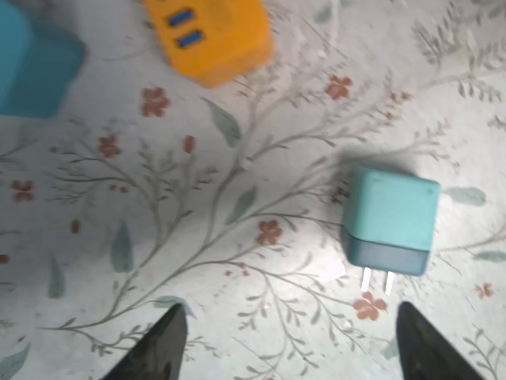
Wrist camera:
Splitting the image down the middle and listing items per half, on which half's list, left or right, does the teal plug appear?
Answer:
right
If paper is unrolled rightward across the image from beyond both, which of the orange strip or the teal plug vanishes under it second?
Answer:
the teal plug
